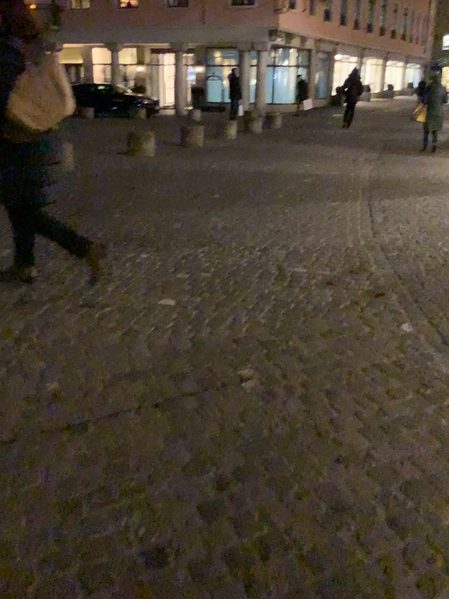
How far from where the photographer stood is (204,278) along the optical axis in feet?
12.7

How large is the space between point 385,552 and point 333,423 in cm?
66

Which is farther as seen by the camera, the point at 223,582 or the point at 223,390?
the point at 223,390

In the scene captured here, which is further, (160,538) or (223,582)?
(160,538)

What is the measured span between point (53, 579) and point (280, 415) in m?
1.04

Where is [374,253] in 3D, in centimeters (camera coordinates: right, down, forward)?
(116, -36, 450)

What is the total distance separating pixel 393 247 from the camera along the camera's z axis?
4.66 m

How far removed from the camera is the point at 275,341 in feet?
9.67

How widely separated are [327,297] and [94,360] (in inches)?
59.4

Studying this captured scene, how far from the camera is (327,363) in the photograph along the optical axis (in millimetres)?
2721

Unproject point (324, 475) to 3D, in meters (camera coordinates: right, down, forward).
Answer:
(0.33, 0.58, 1.94)

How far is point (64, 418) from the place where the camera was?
2.28 meters

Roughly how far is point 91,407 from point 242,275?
71.7 inches

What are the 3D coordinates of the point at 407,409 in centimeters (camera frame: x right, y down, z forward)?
(73, 44, 234)

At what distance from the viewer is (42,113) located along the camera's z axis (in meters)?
3.05

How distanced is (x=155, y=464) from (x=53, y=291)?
1.90 meters

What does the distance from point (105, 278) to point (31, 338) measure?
3.17ft

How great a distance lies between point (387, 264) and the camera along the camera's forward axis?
13.9ft

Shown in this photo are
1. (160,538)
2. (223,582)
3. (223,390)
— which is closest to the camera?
(223,582)

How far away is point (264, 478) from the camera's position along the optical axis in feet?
6.32

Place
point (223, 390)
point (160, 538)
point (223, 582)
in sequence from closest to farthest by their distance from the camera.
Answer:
point (223, 582), point (160, 538), point (223, 390)

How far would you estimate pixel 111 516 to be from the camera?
1.76m
